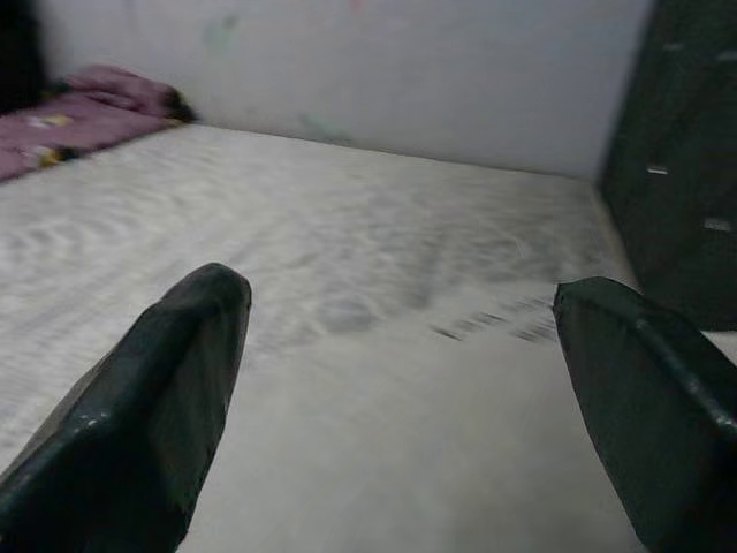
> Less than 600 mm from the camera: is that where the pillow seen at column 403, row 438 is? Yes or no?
yes
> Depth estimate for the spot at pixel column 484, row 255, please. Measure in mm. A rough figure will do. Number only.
863
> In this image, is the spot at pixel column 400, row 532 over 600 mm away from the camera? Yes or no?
no
